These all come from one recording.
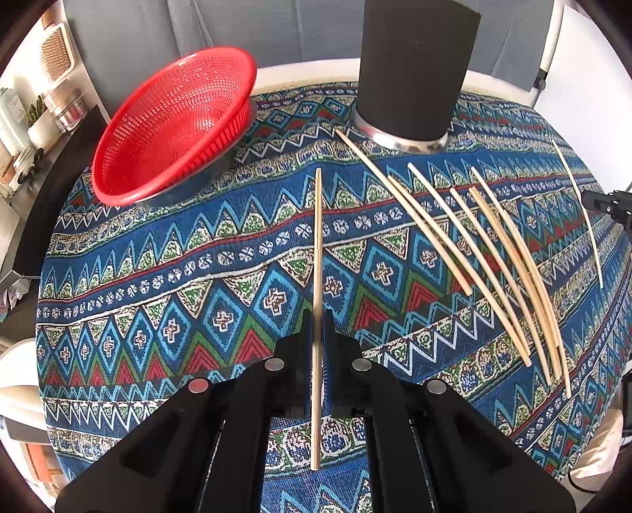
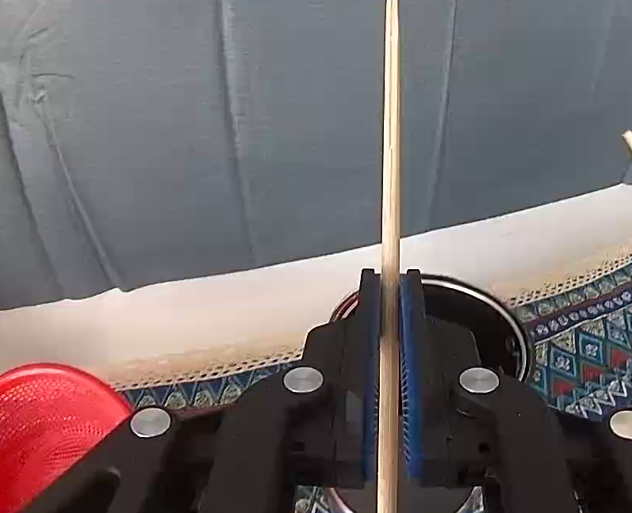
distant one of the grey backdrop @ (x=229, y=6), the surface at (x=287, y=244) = the surface at (x=287, y=244)
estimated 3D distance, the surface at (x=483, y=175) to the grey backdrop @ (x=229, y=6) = 13.1 inches
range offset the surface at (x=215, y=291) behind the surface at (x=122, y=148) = 4.7 inches
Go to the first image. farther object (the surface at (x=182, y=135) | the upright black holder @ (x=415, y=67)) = the surface at (x=182, y=135)
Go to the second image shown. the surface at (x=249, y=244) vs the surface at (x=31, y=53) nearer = the surface at (x=31, y=53)
